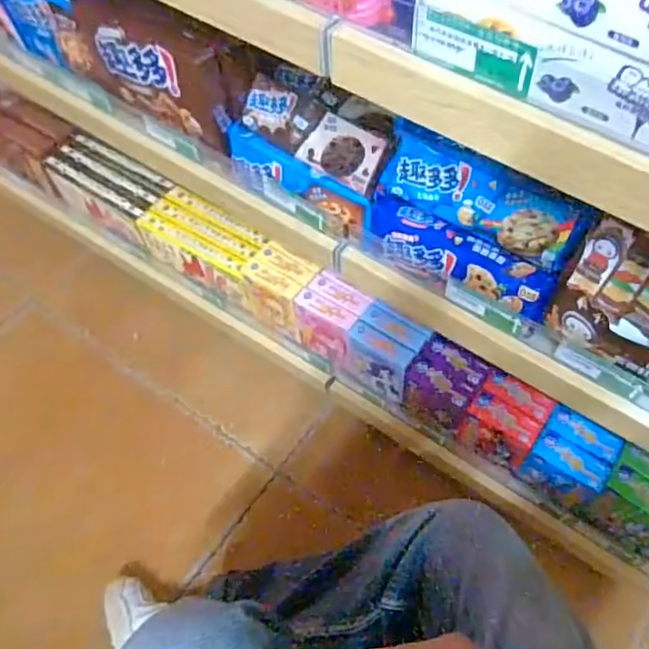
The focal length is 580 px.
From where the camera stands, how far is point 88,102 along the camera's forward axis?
84.9cm

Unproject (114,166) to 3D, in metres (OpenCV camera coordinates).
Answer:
(-0.341, -0.262, 1.022)

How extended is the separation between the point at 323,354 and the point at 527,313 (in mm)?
359

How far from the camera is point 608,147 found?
390mm

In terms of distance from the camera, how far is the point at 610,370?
0.56 m

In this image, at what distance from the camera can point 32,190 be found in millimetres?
1142

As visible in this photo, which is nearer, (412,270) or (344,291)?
(412,270)

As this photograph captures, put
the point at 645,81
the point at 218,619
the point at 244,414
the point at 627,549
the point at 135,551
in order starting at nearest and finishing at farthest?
the point at 645,81 < the point at 218,619 < the point at 627,549 < the point at 135,551 < the point at 244,414

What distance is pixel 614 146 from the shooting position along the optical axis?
0.39 meters

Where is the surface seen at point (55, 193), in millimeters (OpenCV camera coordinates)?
(-461, -229, 1087)

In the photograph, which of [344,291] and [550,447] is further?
[344,291]

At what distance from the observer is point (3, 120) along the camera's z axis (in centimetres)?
107.1

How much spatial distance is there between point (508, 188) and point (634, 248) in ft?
0.47

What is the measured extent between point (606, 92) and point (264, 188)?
43.2 centimetres

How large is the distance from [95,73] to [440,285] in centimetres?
53.2

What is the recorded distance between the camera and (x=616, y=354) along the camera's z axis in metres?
0.55

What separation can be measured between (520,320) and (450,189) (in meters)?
0.16

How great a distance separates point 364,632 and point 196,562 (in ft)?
1.31

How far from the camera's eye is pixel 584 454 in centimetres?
66.8

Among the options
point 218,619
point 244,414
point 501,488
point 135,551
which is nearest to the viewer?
point 218,619

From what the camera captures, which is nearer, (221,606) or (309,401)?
(221,606)

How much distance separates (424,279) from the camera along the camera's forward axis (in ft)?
2.14

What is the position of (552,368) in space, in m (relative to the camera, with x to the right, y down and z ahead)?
(0.257, 0.050, 0.620)
